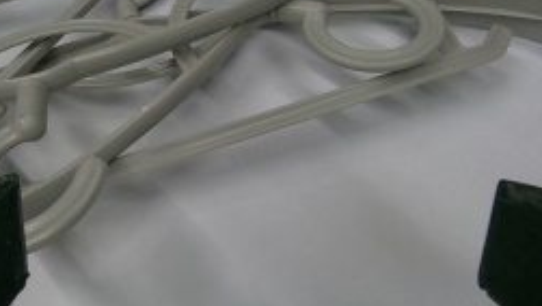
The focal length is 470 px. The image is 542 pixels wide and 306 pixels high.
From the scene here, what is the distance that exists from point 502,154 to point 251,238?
0.123 meters

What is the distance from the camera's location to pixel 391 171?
223 millimetres

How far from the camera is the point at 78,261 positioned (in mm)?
190

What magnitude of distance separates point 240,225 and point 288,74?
9.2 centimetres

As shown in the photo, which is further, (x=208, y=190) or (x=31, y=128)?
(x=208, y=190)

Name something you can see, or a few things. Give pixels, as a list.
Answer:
- hangers [104,59]

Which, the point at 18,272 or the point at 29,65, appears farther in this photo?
the point at 29,65

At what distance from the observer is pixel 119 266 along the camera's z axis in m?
0.191

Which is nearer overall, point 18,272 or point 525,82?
point 18,272

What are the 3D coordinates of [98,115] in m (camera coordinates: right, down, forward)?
(-0.090, -0.020, 0.235)

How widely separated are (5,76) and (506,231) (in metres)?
0.220

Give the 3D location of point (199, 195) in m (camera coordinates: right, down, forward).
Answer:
(-0.033, 0.019, 0.212)

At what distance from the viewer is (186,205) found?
0.683ft

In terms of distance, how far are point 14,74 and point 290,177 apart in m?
0.146

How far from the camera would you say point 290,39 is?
0.270 meters

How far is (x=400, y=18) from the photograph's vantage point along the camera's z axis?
0.282 m

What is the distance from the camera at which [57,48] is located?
0.246 meters

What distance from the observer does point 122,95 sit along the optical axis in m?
0.243
